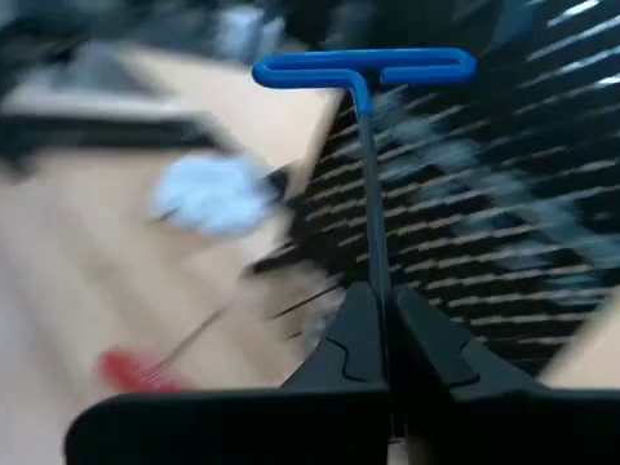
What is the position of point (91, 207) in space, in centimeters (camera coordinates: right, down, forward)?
(-23.7, -2.8, 48.1)

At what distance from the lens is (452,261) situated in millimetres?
357

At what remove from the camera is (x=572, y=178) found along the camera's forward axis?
284mm

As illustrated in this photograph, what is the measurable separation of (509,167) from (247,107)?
30.48 inches

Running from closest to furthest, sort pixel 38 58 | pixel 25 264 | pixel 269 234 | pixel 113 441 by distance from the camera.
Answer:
pixel 113 441 → pixel 38 58 → pixel 25 264 → pixel 269 234

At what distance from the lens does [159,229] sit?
1.601ft

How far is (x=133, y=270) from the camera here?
0.421 metres

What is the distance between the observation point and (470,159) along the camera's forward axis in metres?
0.332

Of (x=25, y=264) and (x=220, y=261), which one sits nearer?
(x=25, y=264)

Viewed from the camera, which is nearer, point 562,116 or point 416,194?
point 562,116

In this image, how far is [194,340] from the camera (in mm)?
373

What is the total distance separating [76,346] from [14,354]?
0.037 m

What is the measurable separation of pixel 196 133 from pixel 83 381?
1.533ft

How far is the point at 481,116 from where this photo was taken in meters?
0.322

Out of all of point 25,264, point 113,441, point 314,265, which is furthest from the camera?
point 314,265

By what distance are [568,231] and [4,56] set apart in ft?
1.331

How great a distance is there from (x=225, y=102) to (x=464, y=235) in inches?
29.94

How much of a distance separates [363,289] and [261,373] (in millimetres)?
295

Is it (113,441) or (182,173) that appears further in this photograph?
(182,173)

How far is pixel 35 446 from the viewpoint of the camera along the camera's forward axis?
0.886 feet

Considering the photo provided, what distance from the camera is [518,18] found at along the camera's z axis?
29.4 centimetres

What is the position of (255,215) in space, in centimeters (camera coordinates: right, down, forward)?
(-7.0, -2.3, 56.1)

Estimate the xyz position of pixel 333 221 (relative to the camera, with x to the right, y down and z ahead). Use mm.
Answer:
(26, -11, 436)
